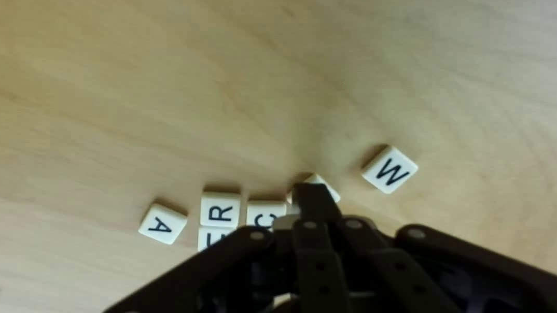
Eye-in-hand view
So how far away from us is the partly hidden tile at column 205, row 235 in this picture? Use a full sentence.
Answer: Along the camera's viewing axis, the partly hidden tile at column 205, row 235 is 7.4in out.
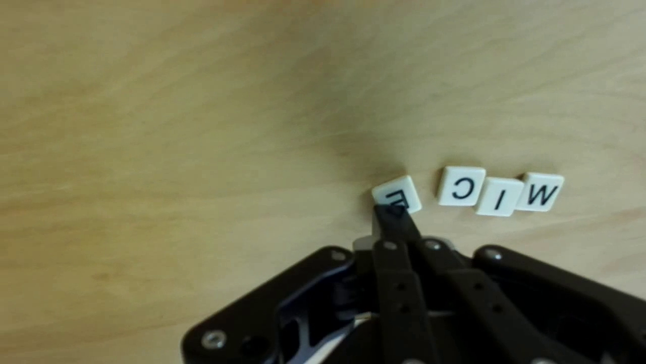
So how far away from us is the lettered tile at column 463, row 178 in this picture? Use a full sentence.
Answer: Along the camera's viewing axis, the lettered tile at column 463, row 178 is 6.5in out.
